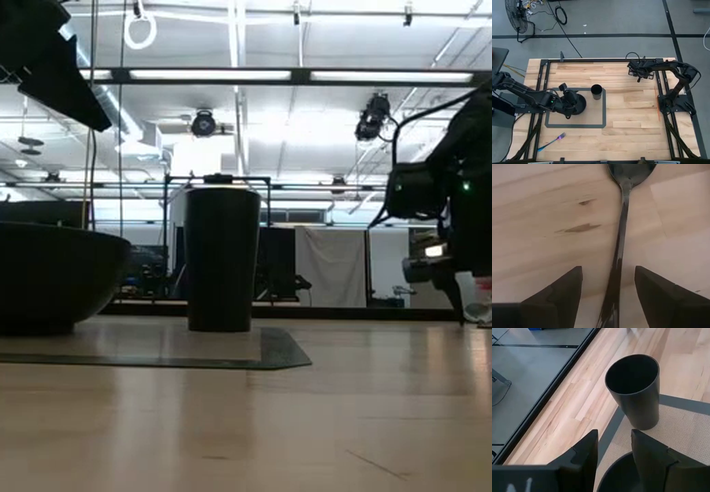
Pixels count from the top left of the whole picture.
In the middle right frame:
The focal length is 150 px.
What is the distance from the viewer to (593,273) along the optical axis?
0.354ft

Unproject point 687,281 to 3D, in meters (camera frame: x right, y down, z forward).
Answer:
(0.067, 0.027, 0.116)

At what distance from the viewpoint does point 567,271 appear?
0.11m

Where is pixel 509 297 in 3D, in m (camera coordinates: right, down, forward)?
(-0.063, 0.036, 0.100)

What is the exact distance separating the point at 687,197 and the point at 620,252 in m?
0.07

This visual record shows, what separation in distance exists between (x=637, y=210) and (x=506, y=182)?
0.325 ft

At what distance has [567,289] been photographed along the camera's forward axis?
0.230 feet

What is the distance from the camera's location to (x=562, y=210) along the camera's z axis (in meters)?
0.11

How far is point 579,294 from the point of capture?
9.4 cm

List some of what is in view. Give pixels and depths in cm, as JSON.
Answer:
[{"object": "dark metal spoon", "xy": [620, 232], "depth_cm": 11.0}]

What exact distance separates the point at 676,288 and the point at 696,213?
7.8cm

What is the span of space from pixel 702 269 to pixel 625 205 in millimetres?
79

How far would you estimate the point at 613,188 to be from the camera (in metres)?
0.11

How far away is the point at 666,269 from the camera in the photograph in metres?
0.12

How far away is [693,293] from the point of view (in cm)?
6.7
